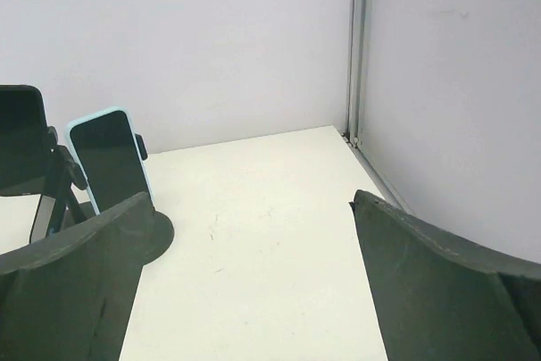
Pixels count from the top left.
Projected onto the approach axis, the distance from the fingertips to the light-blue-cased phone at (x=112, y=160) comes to 18 centimeters.
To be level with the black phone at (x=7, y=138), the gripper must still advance 21 centimeters.
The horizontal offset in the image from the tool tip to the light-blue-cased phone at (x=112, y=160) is 17 centimeters to the left.
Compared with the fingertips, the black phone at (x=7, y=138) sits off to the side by 31 centimeters to the left.
